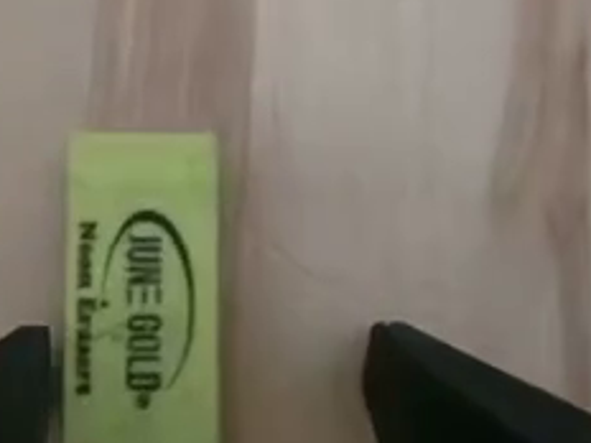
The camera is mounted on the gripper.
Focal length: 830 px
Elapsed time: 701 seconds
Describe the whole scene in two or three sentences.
A yellow-green rectangular eraser with dark printing lies on a pale, wood-grained surface. Two dark gripper fingers reach in from the lower part of the view, one on each side. Nothing else is on the visible part of the surface.
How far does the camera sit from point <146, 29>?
About 0.114 metres.
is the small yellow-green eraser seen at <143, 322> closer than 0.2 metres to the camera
Yes.
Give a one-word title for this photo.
Eraser
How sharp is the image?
The image is rather soft and blurry overall.
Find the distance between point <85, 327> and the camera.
About 0.100 metres.
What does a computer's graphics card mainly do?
It mainly processes and renders the images shown on the display.
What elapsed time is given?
The elapsed time given is 701 seconds.
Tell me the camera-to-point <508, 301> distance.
About 0.119 metres.
